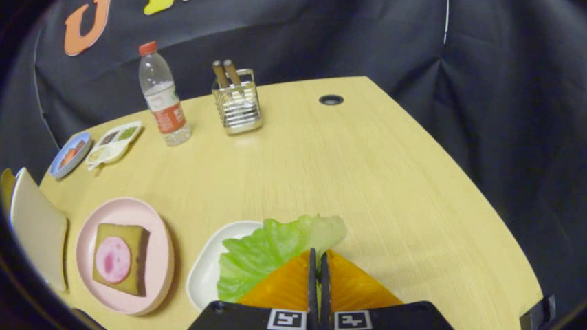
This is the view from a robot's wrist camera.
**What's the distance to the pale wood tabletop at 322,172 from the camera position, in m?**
0.318 m

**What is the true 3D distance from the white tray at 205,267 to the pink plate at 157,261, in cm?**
7.1 cm

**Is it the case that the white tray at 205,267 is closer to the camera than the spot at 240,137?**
yes

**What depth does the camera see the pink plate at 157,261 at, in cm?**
20.7 cm

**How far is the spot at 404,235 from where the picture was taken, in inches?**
8.6 in

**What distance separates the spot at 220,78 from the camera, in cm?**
30.3 cm

